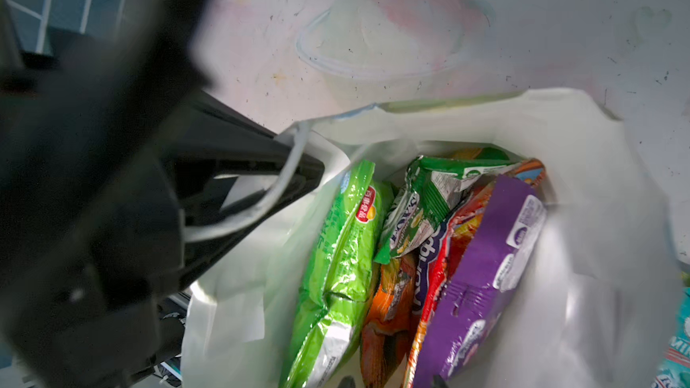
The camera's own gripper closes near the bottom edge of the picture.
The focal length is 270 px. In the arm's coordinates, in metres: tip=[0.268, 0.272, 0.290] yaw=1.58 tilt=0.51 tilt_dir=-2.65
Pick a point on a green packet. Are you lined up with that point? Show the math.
Green packet: at (340, 277)
Where the gripper would land: (418, 318)
Offset right in the image: about -0.051 m
Offset up in the image: about 0.022 m
Image right, in the arm's axes = (cos(yaw), sin(yaw)) = (cos(1.58), sin(1.58)) = (-0.009, 1.000)
Image up, in the arm's axes = (-sin(yaw), cos(yaw)) = (-1.000, -0.009)
Move = offset right * image right + offset up * image up = -0.051 * (-0.009, 1.000) + 0.022 * (-1.000, -0.009) = (-0.022, -0.051) m
Target = tip + move = (0.268, 0.272) + (-0.022, -0.051) = (0.246, 0.221) m
Distance to move = sqrt((-0.022)^2 + (-0.051)^2) = 0.056 m
Lined up (within 0.02 m)? 0.056 >= 0.02, so no
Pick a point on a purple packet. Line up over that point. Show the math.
Purple packet: at (481, 287)
Where the gripper would land: (418, 318)
Offset right in the image: about 0.037 m
Offset up in the image: about 0.022 m
Image right, in the arm's axes = (cos(yaw), sin(yaw)) = (cos(1.58), sin(1.58)) = (-0.009, 1.000)
Image up, in the arm's axes = (-sin(yaw), cos(yaw)) = (-1.000, -0.009)
Move = offset right * image right + offset up * image up = 0.037 * (-0.009, 1.000) + 0.022 * (-1.000, -0.009) = (-0.022, 0.037) m
Target = tip + move = (0.268, 0.272) + (-0.022, 0.037) = (0.246, 0.309) m
Distance to move = sqrt((-0.022)^2 + 0.037^2) = 0.043 m
Lined up before the move (within 0.02 m)? 0.043 >= 0.02, so no
